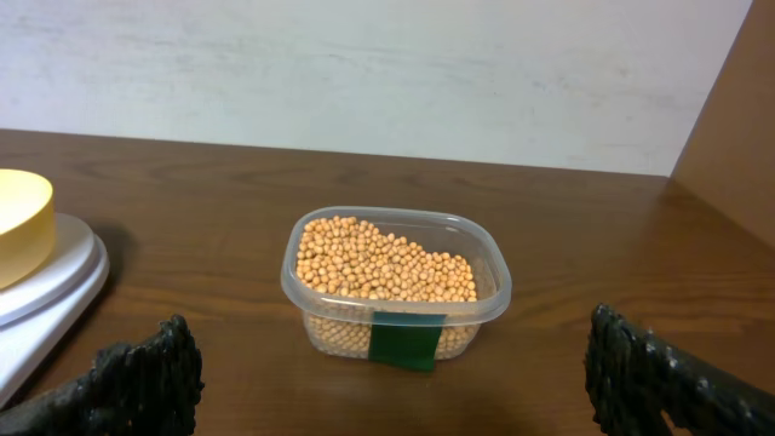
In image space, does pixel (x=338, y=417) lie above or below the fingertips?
Below

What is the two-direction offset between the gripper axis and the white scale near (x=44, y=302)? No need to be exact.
Left: 24 centimeters, then down: 9 centimeters

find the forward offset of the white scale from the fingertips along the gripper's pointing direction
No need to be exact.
Approx. 15 centimeters

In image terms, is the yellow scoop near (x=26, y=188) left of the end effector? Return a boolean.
True

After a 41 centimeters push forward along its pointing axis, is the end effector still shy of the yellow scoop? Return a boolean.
False

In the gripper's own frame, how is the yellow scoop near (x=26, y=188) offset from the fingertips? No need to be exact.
Left: 28 centimeters, then down: 3 centimeters, then forward: 21 centimeters

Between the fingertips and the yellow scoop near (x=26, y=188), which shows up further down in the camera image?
The fingertips

